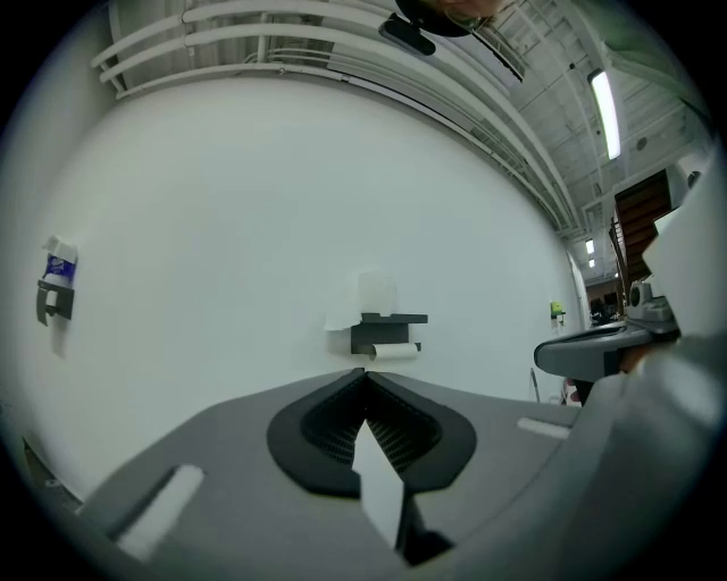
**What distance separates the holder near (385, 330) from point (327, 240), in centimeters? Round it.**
Roughly 30 cm in a straight line.

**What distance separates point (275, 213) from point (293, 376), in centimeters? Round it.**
Roughly 43 cm in a straight line.

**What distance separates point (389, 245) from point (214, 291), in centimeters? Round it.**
Roughly 50 cm in a straight line.

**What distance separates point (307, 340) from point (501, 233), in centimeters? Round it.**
Roughly 116 cm in a straight line.

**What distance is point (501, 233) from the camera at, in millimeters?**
I'd estimate 849 mm.

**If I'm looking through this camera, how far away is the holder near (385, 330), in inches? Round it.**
18 in, roughly.

